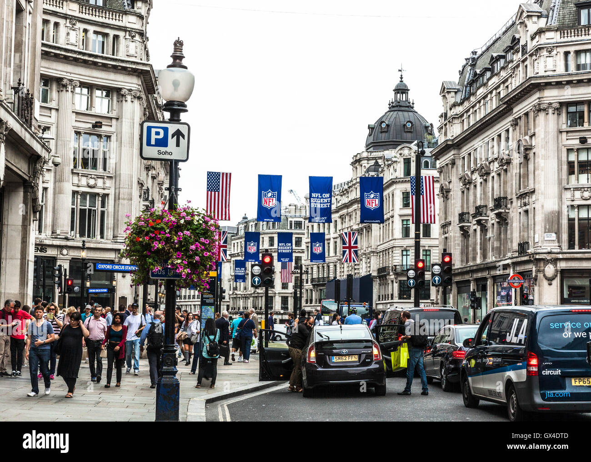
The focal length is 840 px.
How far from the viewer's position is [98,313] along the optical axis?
2003 centimetres

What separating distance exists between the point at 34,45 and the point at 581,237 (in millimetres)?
37879

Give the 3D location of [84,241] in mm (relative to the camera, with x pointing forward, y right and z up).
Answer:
(43531, -10911, -530)

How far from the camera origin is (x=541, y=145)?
5375 centimetres

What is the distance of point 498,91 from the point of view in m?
62.3

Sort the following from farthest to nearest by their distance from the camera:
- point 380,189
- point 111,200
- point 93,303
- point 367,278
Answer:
point 367,278 > point 111,200 > point 380,189 > point 93,303

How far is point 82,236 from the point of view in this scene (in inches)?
1994

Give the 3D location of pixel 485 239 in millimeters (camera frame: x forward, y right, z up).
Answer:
(65062, 14725, -686)

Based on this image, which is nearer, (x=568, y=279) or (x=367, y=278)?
(x=568, y=279)

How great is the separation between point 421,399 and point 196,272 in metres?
6.30

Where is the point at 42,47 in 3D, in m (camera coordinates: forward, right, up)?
(48.66, -14.64, 10.62)

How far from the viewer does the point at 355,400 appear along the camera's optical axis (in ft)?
56.2

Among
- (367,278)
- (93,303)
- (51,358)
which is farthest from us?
(367,278)

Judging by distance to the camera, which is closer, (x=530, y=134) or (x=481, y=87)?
(x=530, y=134)

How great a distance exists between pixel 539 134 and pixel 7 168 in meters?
39.6

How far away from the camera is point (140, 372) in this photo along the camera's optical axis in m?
24.5

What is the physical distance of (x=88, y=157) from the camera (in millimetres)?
51625

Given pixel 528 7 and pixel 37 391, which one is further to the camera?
pixel 528 7

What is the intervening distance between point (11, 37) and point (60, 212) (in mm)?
27773

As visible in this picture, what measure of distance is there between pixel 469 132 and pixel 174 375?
194 ft

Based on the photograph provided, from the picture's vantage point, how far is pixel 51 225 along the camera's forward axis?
4934 centimetres

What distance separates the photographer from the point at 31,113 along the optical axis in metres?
24.0

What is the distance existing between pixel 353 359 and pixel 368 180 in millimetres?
23708
